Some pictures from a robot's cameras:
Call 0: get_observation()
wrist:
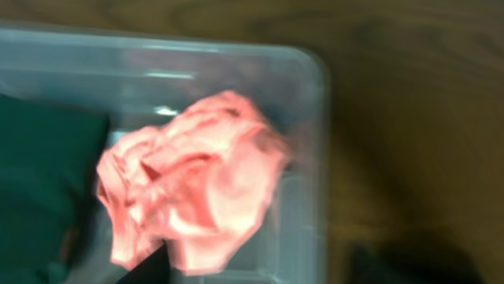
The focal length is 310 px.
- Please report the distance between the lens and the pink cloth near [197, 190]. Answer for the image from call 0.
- The depth at the pink cloth near [197, 190] is 10.1 in.
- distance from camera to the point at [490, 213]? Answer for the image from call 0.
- The depth of the point at [490, 213] is 13.9 in.
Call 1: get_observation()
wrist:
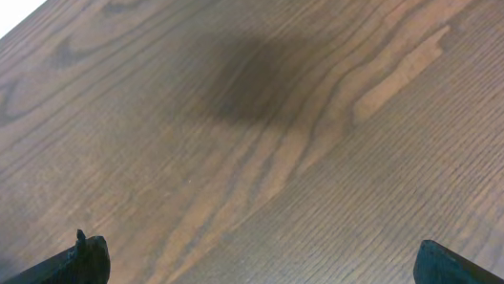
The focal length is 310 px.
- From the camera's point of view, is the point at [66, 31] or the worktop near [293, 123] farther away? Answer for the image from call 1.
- Measured from the camera, the farther of the worktop near [293, 123] and the point at [66, 31] is the point at [66, 31].
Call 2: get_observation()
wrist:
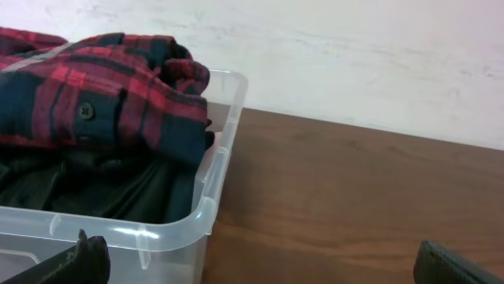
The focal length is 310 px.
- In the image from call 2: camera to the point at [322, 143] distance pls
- Looking through the camera, the point at [322, 143] is about 20.9 in away.
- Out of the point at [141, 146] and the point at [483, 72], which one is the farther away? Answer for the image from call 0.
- For the point at [141, 146] versus the point at [483, 72], the deeper object is the point at [483, 72].
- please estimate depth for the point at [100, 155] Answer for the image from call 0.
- The point at [100, 155] is at a depth of 12.8 in.
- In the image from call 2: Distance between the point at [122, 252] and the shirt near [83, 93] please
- The 3D distance between the point at [122, 252] and the shirt near [83, 93] comes to 4.3 in.
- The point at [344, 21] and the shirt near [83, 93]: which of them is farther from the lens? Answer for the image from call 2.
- Checking the point at [344, 21] against the shirt near [83, 93], the farther from the camera turns out to be the point at [344, 21].
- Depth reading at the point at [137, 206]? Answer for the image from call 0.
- Looking through the camera, the point at [137, 206] is about 10.7 in away.
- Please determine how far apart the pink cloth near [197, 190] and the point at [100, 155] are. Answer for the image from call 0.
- The distance from the pink cloth near [197, 190] to the point at [100, 155] is 5.3 in.
